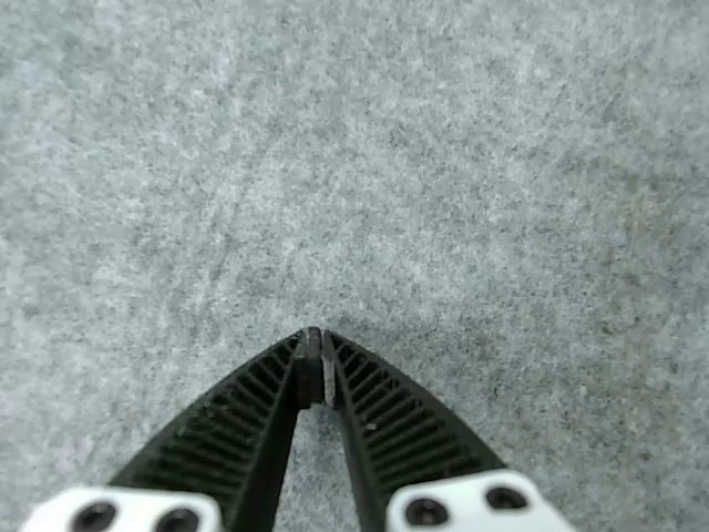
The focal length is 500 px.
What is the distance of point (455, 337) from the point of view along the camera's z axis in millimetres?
126

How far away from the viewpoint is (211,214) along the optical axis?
131 millimetres

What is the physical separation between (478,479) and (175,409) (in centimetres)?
8.4

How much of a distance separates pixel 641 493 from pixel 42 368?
154 mm

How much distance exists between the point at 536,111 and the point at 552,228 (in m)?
0.030

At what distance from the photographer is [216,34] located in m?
0.133

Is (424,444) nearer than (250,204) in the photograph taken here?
Yes

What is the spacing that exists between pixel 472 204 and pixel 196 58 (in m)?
0.081

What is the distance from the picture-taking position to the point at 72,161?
13.4 cm

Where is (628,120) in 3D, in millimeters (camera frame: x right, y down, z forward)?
(72, -35, 126)

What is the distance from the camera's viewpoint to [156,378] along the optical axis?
0.429ft

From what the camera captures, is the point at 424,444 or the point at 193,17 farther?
the point at 193,17

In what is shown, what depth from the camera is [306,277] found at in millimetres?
129

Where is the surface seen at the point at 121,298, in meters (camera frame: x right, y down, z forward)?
(-0.057, 0.010, 0.132)

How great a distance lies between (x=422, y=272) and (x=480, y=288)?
0.015m

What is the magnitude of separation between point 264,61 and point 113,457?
110mm

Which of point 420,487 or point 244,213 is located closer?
point 420,487

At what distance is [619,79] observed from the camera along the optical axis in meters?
0.127

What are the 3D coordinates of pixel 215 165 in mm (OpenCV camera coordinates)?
(-33, -25, 132)

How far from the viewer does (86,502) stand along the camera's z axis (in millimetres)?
70

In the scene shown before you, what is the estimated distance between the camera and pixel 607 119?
0.126 m
